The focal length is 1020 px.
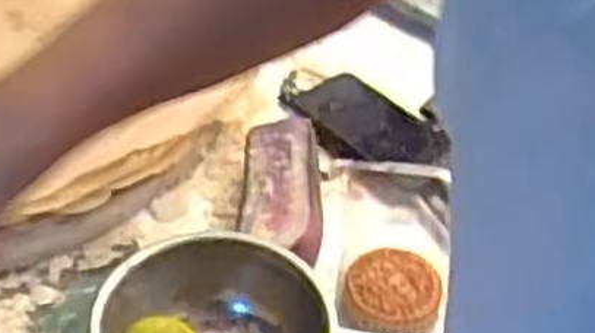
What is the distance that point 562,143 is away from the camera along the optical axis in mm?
276

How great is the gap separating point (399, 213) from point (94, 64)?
0.472m

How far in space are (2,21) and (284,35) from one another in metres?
0.590

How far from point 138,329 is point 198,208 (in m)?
0.178

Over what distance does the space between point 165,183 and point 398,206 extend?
197mm

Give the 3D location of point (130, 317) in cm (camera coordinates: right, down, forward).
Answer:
(-12.3, 11.2, 75.1)

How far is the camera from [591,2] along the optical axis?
264mm

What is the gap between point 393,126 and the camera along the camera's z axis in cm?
93.8

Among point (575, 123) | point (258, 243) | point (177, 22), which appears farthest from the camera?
point (258, 243)

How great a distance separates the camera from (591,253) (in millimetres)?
270

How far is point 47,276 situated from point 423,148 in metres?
0.349

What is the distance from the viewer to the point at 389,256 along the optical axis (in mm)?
794

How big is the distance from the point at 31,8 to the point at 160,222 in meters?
0.295

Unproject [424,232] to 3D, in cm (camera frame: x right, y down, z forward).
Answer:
(10.5, 5.5, 85.1)

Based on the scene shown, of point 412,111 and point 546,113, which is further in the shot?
point 412,111

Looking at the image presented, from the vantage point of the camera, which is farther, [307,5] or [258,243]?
[258,243]

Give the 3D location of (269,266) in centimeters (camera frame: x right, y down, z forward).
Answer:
(-2.1, 7.5, 76.7)

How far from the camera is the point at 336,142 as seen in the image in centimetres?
91.6

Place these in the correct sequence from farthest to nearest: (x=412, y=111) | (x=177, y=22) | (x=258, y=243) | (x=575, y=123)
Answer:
(x=412, y=111)
(x=258, y=243)
(x=177, y=22)
(x=575, y=123)

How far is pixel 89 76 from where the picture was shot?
43.2 centimetres

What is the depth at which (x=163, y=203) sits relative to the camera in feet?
2.814

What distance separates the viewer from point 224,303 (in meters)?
0.767
